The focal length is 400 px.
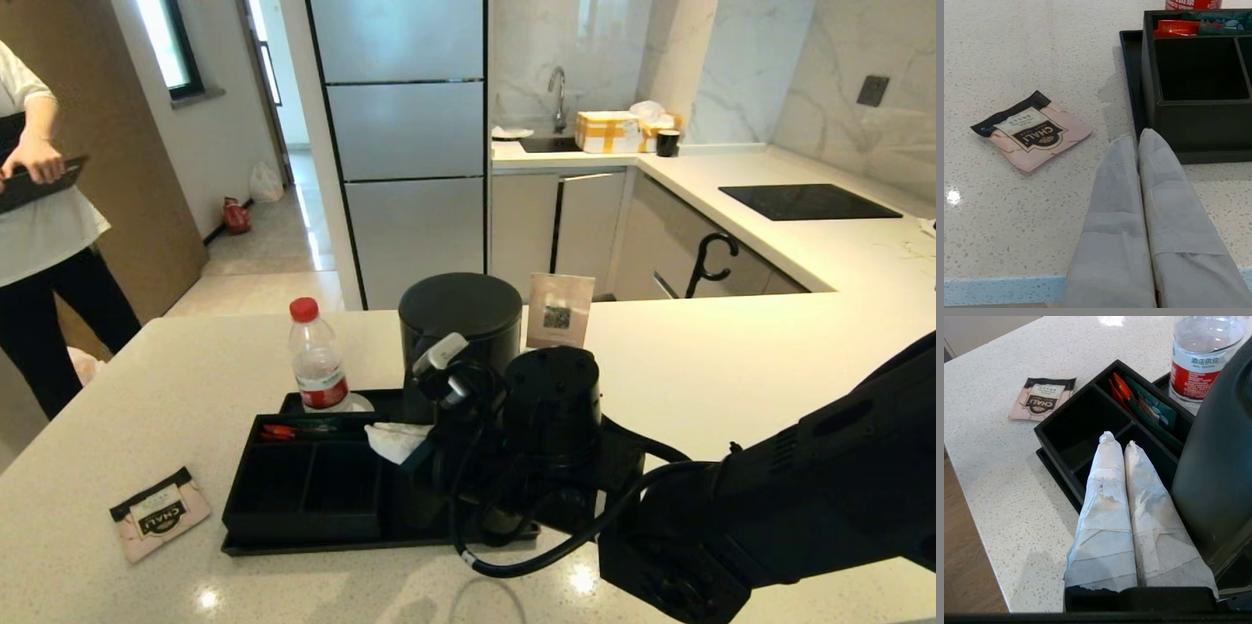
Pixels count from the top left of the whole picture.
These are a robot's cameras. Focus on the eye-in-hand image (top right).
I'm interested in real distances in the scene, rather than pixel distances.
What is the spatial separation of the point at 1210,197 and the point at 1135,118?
0.114 metres

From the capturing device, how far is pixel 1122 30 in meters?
0.500

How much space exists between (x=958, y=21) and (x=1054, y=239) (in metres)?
0.409

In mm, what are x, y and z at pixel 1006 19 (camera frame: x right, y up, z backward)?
(-131, 191, -586)

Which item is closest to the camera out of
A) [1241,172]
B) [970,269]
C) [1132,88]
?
[970,269]

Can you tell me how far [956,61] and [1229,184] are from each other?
36.2 centimetres

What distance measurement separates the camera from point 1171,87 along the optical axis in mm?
378

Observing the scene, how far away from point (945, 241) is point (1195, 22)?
0.281 m

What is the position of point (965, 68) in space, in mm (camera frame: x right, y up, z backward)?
(-162, 105, -499)

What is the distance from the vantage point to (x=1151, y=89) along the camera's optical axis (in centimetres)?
32.1

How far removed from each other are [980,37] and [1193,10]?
30.8 centimetres

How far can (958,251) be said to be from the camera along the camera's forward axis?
0.309 meters

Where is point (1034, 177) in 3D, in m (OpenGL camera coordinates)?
(-0.057, -0.021, -0.365)

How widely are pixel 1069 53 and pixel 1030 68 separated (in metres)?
0.055

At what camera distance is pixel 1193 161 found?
35.4 centimetres

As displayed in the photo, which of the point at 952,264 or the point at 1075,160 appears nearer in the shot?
the point at 952,264

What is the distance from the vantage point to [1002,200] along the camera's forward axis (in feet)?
1.136

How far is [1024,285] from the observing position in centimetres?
29.7

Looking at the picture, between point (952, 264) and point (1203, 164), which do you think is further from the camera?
point (1203, 164)

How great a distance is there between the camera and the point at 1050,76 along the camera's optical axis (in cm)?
47.9

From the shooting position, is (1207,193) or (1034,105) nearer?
(1207,193)

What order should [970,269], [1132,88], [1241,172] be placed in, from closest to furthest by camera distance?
[970,269], [1241,172], [1132,88]

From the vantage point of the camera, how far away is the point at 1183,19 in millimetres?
368
